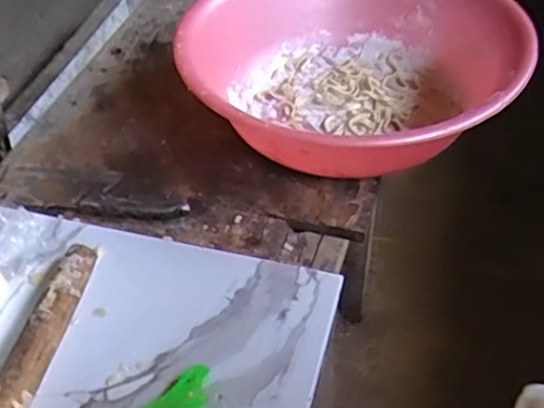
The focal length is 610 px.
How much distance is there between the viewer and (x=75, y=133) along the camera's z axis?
0.802 metres

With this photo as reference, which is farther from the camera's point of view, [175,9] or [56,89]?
[56,89]

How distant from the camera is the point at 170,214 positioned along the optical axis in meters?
0.675

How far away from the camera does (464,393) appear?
143.7 centimetres

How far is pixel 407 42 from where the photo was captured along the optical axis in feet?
2.907

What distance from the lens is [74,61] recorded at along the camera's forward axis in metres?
2.203

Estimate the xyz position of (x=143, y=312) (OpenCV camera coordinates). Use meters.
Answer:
(-0.125, 0.106, 0.586)

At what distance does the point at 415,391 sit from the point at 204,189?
90.5 centimetres

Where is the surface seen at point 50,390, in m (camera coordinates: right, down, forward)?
(-0.196, 0.166, 0.528)

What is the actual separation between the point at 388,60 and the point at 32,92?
1.534 metres

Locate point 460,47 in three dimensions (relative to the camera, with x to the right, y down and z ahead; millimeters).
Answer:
(259, -215, 854)

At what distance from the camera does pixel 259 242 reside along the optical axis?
65.9 centimetres

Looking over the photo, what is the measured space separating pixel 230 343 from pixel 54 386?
16.1cm

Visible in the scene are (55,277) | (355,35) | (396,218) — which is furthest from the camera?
(396,218)

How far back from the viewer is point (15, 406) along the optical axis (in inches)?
19.28

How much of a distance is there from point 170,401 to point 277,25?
567 mm

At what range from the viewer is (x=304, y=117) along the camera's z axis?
2.608 ft

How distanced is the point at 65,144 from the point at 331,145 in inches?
14.64

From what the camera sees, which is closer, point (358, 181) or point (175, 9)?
point (358, 181)

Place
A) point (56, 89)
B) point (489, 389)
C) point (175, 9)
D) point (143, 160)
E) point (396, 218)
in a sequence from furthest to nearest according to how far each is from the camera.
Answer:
1. point (56, 89)
2. point (396, 218)
3. point (489, 389)
4. point (175, 9)
5. point (143, 160)

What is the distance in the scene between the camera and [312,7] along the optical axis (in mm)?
891

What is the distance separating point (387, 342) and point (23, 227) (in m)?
1.069

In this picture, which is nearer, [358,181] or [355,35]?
[358,181]
